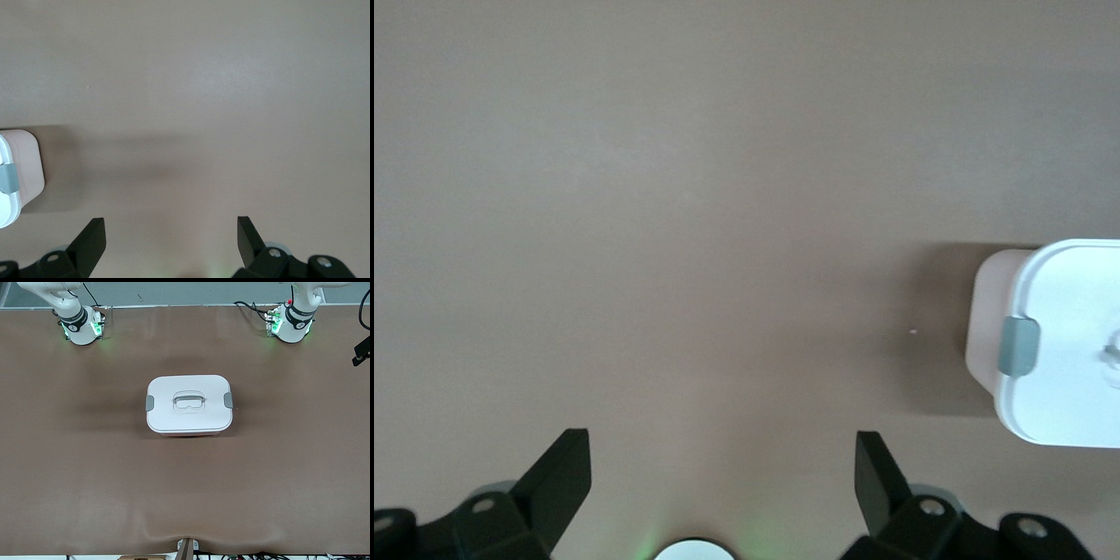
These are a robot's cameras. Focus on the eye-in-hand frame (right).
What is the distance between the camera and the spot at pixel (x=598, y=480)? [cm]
67.7 cm
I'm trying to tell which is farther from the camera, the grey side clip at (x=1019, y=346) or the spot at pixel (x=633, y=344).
the spot at pixel (x=633, y=344)
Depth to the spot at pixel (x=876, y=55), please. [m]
0.585 m
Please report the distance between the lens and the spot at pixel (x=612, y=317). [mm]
636 mm
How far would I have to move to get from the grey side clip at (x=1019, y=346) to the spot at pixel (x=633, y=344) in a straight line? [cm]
48.2 cm
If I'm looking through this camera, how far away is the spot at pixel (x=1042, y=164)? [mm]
611 mm
